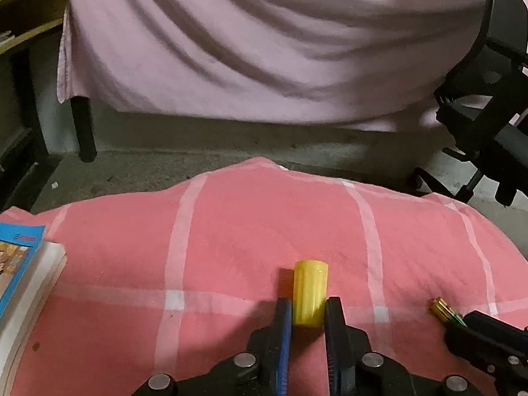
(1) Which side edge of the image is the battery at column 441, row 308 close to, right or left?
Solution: right
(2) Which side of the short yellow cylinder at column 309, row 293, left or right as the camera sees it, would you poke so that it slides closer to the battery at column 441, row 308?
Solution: left
